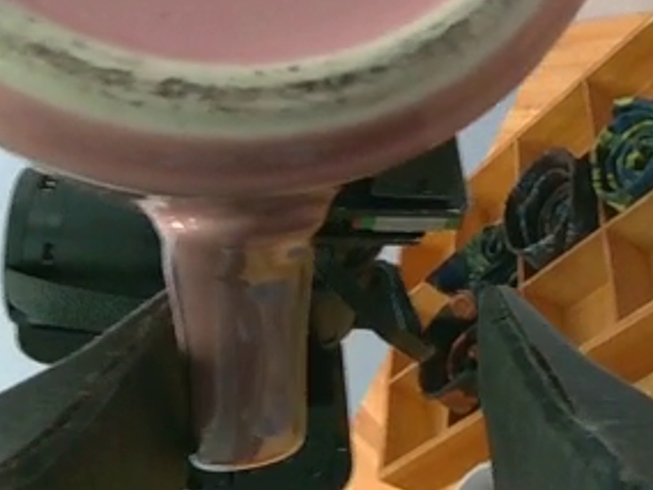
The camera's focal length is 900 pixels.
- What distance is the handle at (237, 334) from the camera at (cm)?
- It's 11.2 cm away.
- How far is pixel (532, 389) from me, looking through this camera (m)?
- It's roughly 0.098 m from the lens.
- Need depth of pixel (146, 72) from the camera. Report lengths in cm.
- It's 7.2 cm away.
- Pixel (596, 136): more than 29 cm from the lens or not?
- yep
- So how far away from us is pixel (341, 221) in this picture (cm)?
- The camera is 22.5 cm from pixel (341, 221).
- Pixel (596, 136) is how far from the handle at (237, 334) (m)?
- Looks like 0.585 m.
